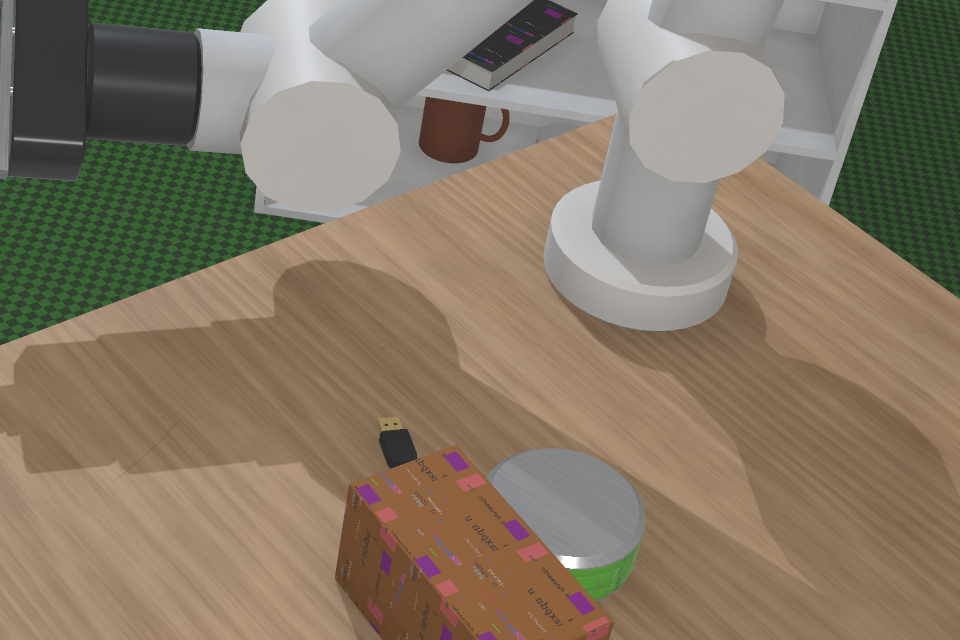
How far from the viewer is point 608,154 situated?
1.107 m

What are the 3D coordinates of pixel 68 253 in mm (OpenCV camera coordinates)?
(-538, -87, 2440)

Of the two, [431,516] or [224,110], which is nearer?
[431,516]

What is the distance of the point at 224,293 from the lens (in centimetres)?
108.9

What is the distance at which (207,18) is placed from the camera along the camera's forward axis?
293.4 cm

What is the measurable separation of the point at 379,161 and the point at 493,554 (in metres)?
0.273

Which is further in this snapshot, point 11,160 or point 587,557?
point 11,160

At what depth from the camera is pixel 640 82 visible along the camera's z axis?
1.018 m

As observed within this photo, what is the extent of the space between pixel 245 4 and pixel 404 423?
6.766 ft

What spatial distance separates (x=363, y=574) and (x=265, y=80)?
28.8cm

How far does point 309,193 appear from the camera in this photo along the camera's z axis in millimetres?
1053

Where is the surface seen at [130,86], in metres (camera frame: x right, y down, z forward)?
(-0.189, -0.126, 1.007)

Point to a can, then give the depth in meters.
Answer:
[576, 512], 0.945 meters

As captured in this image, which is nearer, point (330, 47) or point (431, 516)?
point (431, 516)

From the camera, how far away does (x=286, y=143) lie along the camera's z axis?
102.9 cm

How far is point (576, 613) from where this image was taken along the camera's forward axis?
0.847 m

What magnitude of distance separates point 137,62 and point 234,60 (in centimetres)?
5.3

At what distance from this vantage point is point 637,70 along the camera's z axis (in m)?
1.026
